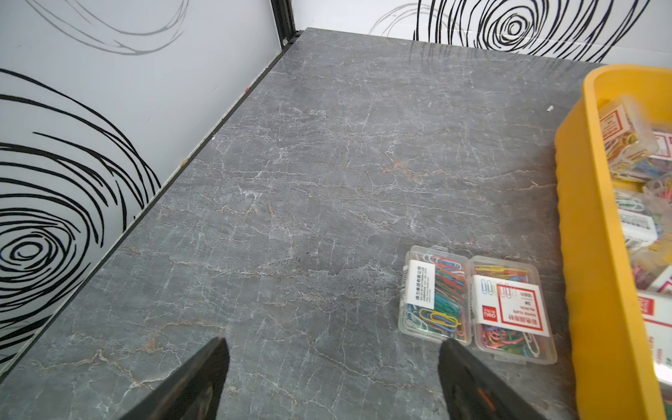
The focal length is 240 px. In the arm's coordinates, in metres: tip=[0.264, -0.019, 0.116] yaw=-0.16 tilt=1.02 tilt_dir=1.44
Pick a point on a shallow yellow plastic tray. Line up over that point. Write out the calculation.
Shallow yellow plastic tray: at (600, 322)
Going straight down, the gripper lands at: (339, 356)
Error right in the image ≈ 0.172 m
Error up in the image ≈ 0.017 m
Image right, in the arm's axes = (cos(yaw), sin(yaw)) = (cos(-0.16), sin(-0.16)) = (0.987, -0.159)
Image up, in the arm's axes = (-sin(yaw), cos(yaw)) = (0.159, 0.987)
Move = error right × image right + error up × image up = 0.172 × (0.987, -0.159) + 0.017 × (0.159, 0.987) = (0.172, -0.011) m
Goal = tip + move = (0.264, -0.019) + (0.172, -0.011) = (0.436, -0.030) m
Length of the move = √(0.172² + (-0.011)²) = 0.172 m
Lined up before moving (within 0.02 m)? 0.172 ≥ 0.02, so no
